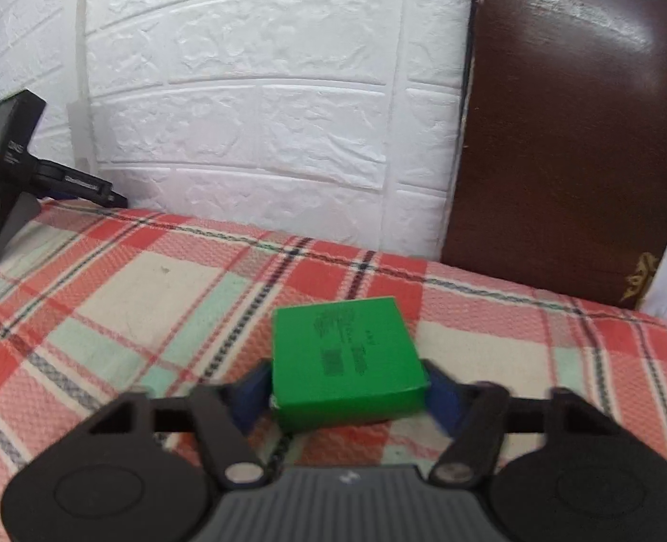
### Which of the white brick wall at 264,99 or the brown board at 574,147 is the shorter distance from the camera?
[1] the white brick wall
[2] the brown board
[2] the brown board

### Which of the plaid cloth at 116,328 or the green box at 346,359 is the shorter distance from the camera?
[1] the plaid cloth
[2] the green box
[2] the green box

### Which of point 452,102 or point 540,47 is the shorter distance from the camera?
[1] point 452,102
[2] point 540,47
[2] point 540,47

